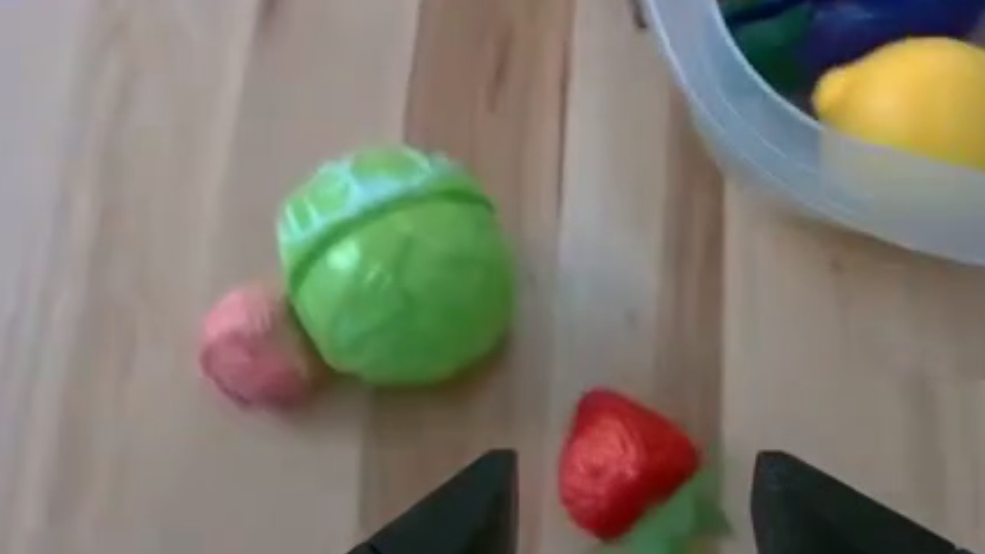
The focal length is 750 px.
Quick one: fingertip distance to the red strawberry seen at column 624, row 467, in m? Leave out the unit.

0.042

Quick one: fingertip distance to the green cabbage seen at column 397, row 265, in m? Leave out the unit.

0.069

